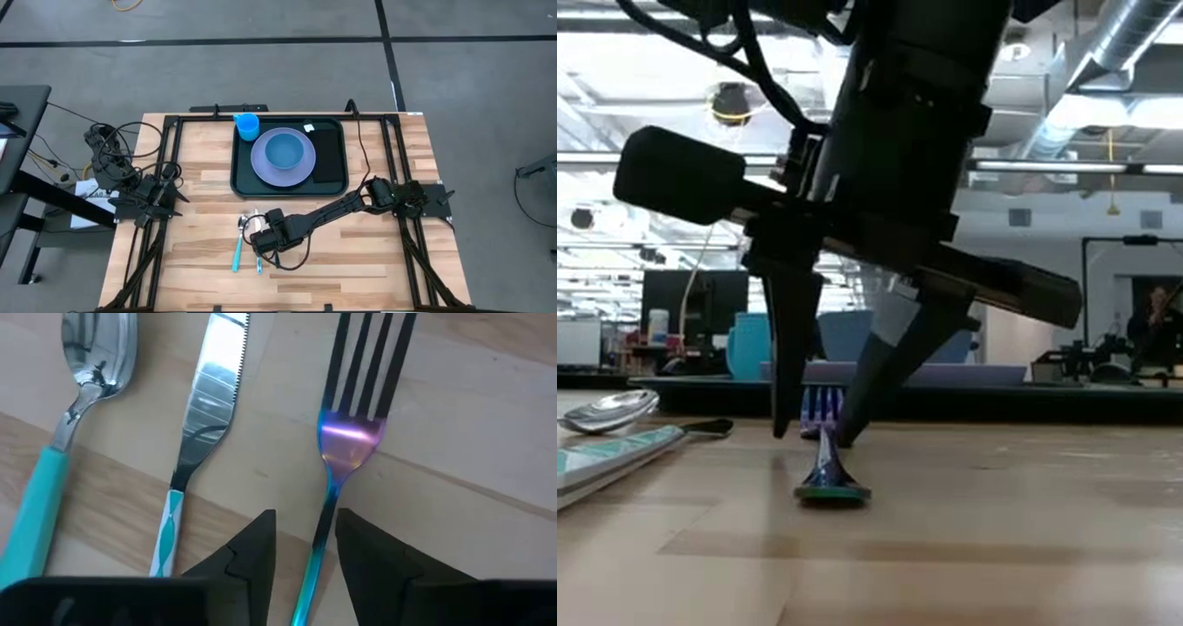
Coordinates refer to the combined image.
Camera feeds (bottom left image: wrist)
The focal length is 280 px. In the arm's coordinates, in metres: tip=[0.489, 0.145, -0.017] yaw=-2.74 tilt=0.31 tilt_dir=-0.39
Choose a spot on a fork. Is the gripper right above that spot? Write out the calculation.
Fork: pixel (349, 443)
Where the gripper would land: (307, 519)
Gap right in the picture: about 0.014 m
Gap up in the picture: about 0.029 m
Picture right, in the arm's axes = (cos(yaw), sin(yaw)) = (cos(-2.74), sin(-2.74)) = (-0.920, -0.391)
Picture up, in the arm's axes = (-sin(yaw), cos(yaw)) = (0.391, -0.920)
Move = gap right * picture right + gap up * picture up = 0.014 * (-0.920, -0.391) + 0.029 * (0.391, -0.920) = (-0.002, -0.032) m
New position = tip + move = (0.489, 0.145) + (-0.002, -0.032) = (0.487, 0.113) m
Length of the move = sqrt((-0.002)^2 + (-0.032)^2) = 0.032 m
Lined up (within 0.02 m)? 0.032 >= 0.02, so no
